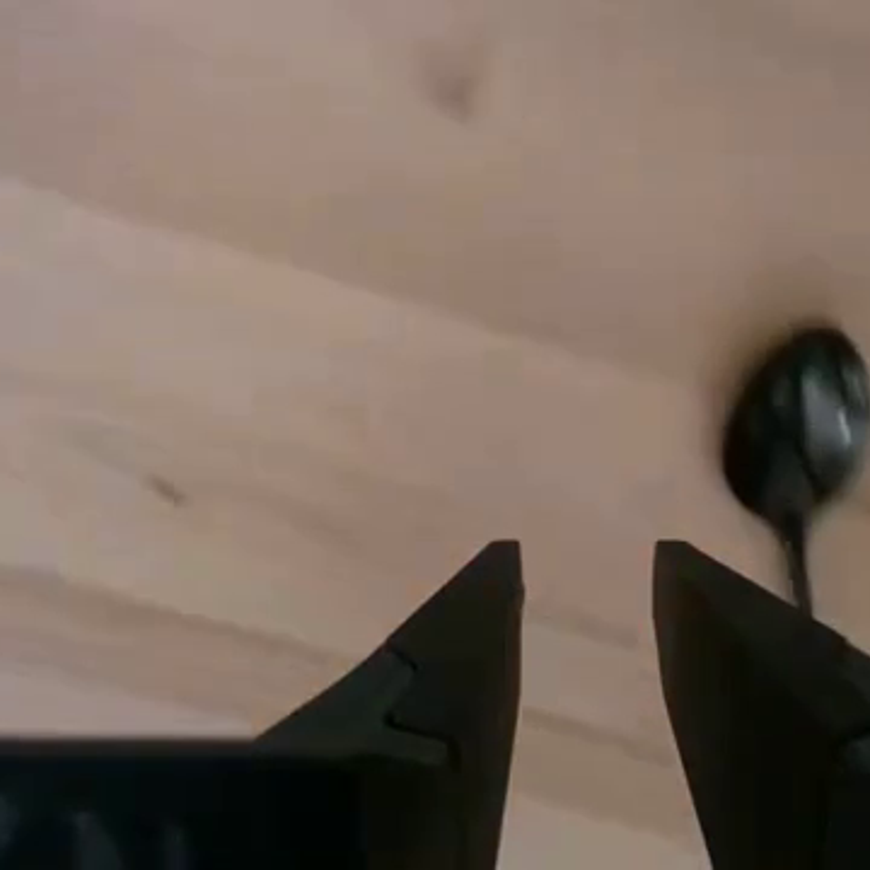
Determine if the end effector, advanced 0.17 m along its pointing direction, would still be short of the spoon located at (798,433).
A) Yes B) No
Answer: B
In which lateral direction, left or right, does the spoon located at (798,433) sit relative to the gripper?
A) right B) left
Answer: A
